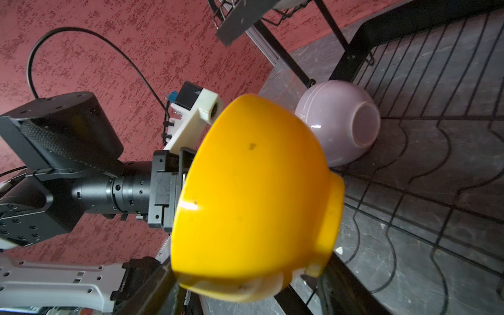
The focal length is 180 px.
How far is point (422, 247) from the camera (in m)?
0.175
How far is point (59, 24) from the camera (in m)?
0.464
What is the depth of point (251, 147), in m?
0.065
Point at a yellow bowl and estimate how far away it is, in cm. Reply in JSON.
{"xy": [258, 217], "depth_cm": 6.1}
